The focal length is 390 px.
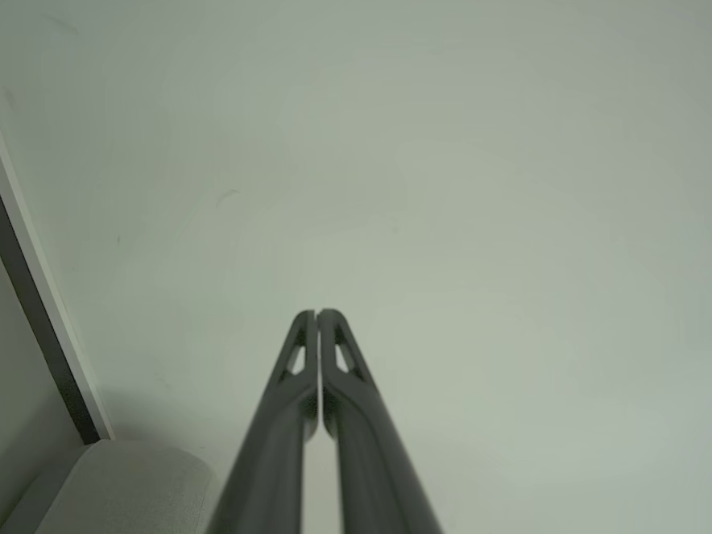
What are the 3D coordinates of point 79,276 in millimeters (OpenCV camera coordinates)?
(-450, 14, 588)

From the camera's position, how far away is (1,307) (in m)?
0.555

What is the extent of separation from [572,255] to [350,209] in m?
0.348

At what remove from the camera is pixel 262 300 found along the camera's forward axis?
637mm

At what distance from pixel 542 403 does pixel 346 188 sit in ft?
1.873

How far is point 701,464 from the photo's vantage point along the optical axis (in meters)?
0.886

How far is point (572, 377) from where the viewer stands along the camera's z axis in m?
0.753

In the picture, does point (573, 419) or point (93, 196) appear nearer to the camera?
point (93, 196)

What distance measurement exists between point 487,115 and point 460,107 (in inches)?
1.49

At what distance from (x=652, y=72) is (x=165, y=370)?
0.854 meters

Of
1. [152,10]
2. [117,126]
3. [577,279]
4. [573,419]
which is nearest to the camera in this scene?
[152,10]

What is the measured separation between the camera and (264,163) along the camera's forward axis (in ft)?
1.758

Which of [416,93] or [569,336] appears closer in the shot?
[416,93]

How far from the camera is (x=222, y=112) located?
501 mm

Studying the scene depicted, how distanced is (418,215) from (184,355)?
47.2cm

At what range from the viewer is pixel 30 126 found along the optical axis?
481 mm

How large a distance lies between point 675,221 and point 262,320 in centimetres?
64.1

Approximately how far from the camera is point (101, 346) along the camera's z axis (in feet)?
2.155

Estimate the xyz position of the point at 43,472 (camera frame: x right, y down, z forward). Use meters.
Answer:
(-0.535, 0.353, 0.584)

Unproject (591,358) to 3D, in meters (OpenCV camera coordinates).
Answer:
(0.416, 0.164, 0.732)

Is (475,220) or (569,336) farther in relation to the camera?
(569,336)

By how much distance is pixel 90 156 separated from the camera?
1.666 ft

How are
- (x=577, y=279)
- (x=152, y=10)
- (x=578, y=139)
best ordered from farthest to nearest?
1. (x=577, y=279)
2. (x=578, y=139)
3. (x=152, y=10)
